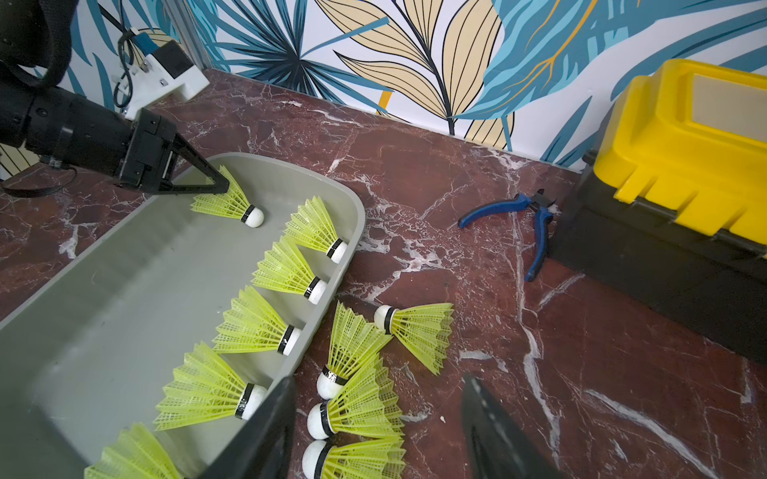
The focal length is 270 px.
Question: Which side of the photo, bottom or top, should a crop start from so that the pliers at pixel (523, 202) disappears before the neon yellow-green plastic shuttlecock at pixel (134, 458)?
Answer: top

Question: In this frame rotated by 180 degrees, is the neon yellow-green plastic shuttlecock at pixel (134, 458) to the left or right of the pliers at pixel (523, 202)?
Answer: right

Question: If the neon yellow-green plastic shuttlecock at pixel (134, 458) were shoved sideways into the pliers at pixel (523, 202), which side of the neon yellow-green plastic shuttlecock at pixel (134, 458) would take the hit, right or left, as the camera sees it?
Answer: right

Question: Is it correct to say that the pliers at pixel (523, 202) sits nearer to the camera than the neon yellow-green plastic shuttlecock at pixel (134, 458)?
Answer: no

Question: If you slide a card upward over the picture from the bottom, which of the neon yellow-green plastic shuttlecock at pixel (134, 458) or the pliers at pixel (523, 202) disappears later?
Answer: the pliers

